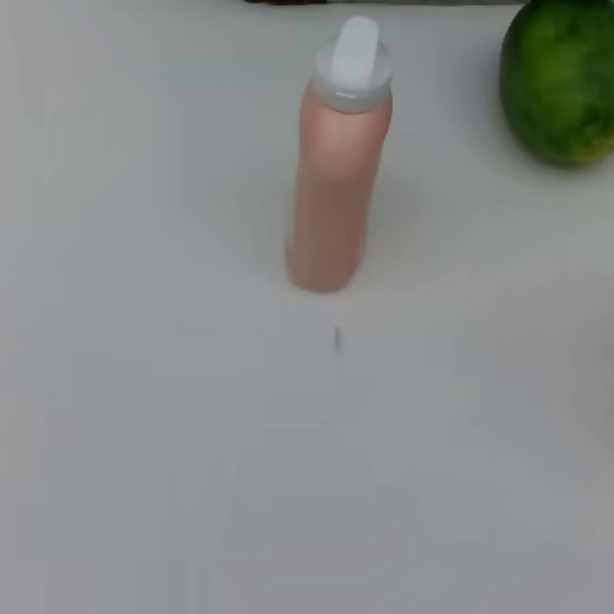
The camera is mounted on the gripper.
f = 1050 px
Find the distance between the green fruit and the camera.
approx. 17.5 in
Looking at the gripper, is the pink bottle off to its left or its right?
right
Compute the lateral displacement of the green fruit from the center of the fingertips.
right by 4.9 in
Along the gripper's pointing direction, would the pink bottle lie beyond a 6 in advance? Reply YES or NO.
YES
